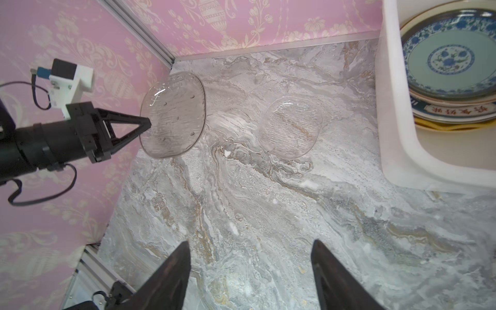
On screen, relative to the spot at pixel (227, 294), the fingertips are higher.
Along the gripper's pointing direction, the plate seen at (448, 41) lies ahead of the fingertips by 26.4cm.
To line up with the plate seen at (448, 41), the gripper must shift right.
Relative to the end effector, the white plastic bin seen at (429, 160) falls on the right.
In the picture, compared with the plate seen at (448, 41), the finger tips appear lower.
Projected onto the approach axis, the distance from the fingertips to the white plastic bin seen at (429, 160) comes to 7.4cm.
